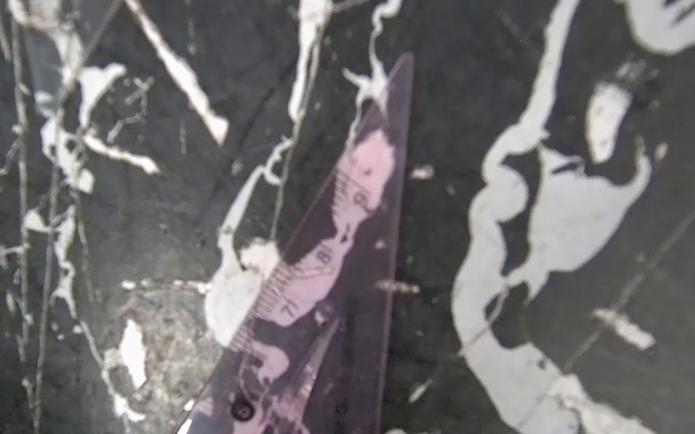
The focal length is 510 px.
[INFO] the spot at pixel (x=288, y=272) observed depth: 77 millimetres
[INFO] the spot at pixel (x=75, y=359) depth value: 80 millimetres
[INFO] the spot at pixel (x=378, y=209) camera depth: 75 millimetres
